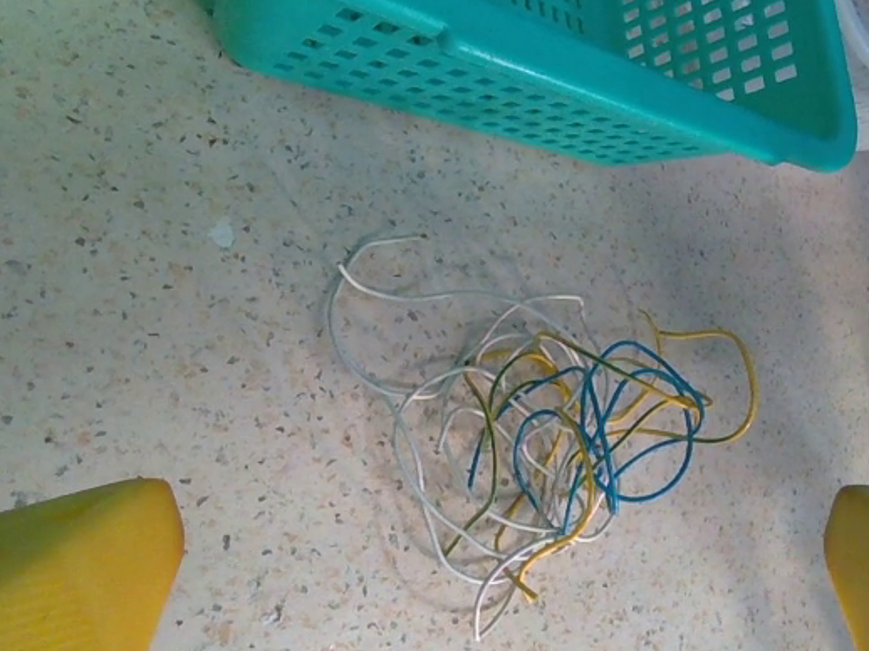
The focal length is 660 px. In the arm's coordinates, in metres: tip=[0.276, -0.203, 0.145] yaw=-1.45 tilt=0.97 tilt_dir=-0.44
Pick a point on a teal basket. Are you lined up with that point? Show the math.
Teal basket: at (616, 20)
Spot straight below the gripper: (229, 499)
Gap right in the image ≈ 0.161 m
Gap up in the image ≈ 0.236 m
Image right, in the arm's axes = (cos(yaw), sin(yaw)) = (cos(-1.45), sin(-1.45)) = (0.121, -0.993)
Image up, in the arm's axes = (-sin(yaw), cos(yaw)) = (0.993, 0.121)
Move = gap right × image right + gap up × image up = 0.161 × (0.121, -0.993) + 0.236 × (0.993, 0.121) = (0.254, -0.131) m
Target = tip + move = (0.276, -0.203) + (0.254, -0.131) = (0.530, -0.334) m
Length of the move = √(0.254² + (-0.131)²) = 0.286 m
Lined up (within 0.02 m)? 0.286 ≥ 0.02, so no
